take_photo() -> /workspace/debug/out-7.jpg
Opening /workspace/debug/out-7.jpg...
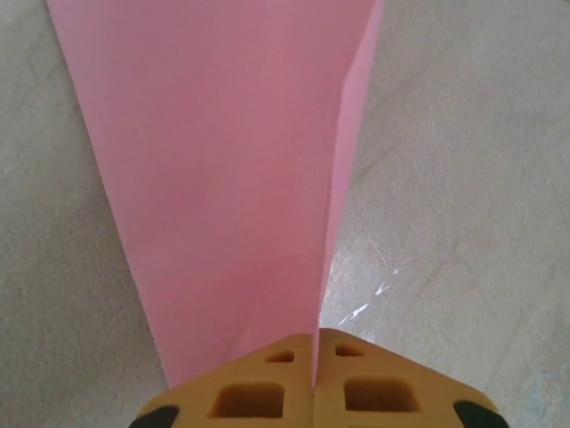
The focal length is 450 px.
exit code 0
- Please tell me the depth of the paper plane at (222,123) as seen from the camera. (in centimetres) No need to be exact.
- 12 cm
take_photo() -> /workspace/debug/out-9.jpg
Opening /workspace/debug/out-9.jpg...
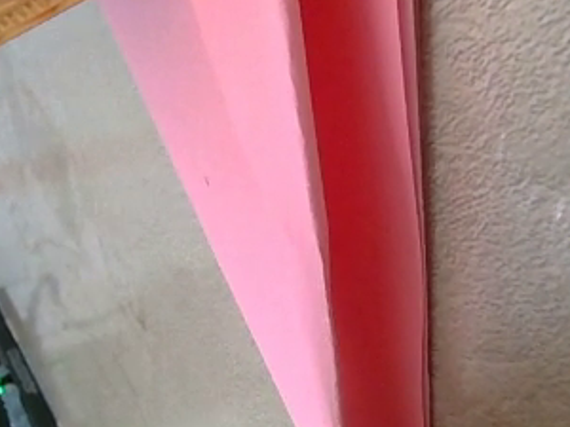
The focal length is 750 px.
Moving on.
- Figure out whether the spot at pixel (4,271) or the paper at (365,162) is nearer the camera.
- the paper at (365,162)
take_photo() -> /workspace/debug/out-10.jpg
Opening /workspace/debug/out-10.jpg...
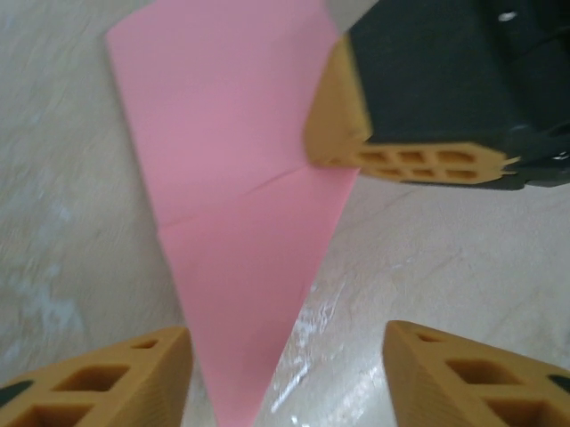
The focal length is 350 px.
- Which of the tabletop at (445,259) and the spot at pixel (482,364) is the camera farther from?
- the tabletop at (445,259)
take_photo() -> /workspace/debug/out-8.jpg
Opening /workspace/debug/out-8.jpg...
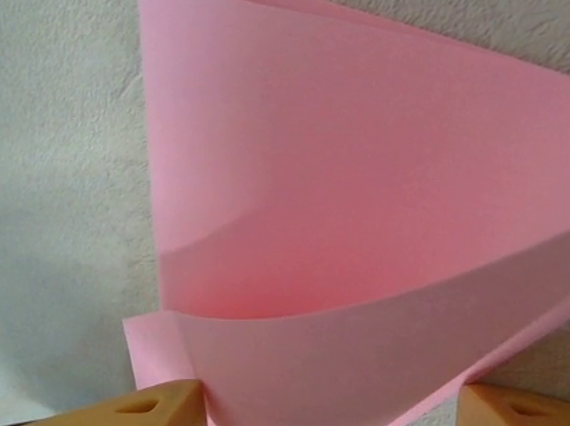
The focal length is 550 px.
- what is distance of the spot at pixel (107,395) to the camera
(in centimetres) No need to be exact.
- 17 cm
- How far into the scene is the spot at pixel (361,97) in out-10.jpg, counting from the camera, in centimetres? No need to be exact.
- 10 cm
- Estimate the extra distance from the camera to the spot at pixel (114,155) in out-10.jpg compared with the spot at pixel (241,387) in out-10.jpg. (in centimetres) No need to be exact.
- 2 cm
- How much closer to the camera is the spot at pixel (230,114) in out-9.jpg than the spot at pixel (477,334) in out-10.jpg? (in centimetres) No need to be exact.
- 9 cm
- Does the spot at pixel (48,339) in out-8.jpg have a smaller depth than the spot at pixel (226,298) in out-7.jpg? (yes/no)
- no
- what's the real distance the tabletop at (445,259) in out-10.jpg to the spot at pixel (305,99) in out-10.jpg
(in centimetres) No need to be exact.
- 12 cm
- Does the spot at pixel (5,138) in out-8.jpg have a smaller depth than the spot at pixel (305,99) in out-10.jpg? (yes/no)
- yes
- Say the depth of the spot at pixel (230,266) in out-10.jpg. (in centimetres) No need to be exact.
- 15 cm
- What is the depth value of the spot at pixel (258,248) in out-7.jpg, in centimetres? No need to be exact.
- 13 cm
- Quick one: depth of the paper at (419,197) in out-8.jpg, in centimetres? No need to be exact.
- 7 cm
